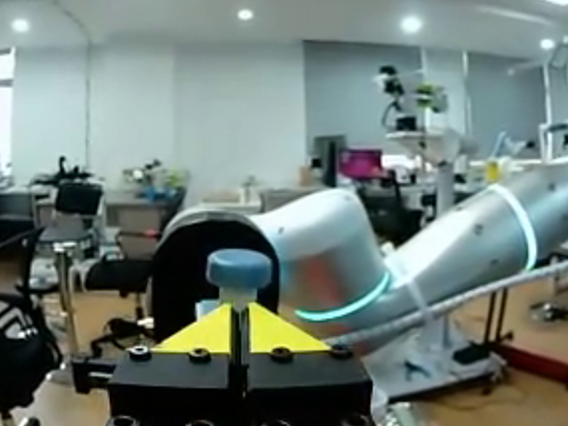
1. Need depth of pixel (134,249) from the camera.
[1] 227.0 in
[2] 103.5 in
[2] 103.5 in
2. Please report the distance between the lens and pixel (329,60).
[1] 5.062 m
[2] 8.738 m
[1] 5.062 m
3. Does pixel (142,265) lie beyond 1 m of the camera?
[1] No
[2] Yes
[2] Yes
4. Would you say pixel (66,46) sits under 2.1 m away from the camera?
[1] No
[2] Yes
[1] No
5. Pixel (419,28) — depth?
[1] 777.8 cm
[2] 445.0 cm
[2] 445.0 cm
